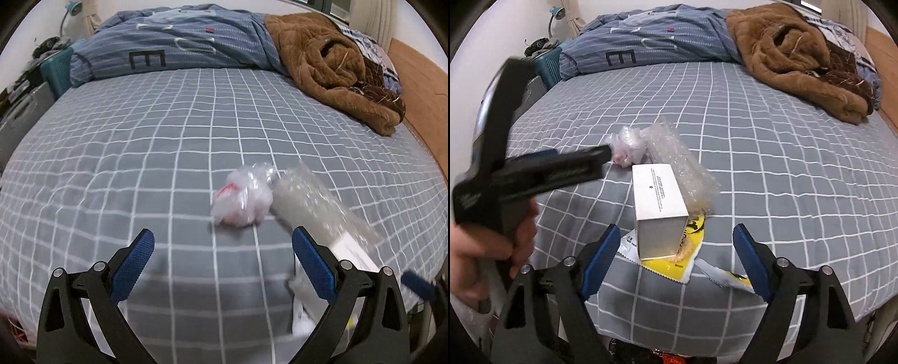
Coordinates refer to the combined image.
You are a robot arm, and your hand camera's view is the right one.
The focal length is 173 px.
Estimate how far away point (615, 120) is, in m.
0.36
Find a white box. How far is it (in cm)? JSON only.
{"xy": [658, 204], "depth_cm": 13.3}
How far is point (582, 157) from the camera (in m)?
0.11
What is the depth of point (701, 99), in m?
0.40
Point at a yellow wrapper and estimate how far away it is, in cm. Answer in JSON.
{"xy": [688, 252], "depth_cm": 16.9}
